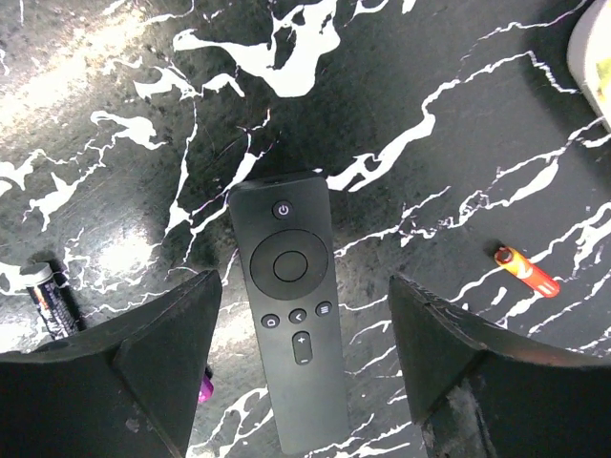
Comparing the surface at <511, 104> with the surface at <592, 244>, the object at greater depth is the surface at <592, 244>.
The distance between the lens and the surface at <148, 91> is 0.13 metres.
The segment joining the surface at <469, 348> and the surface at <592, 244> has a length of 0.18 metres.
In this image, the depth of the surface at <492, 31> is roughly 0.14 metres.
The distance from the camera to the surface at <469, 348> is 0.08 metres.
The image puts the surface at <286, 87> at a depth of 0.14 metres.
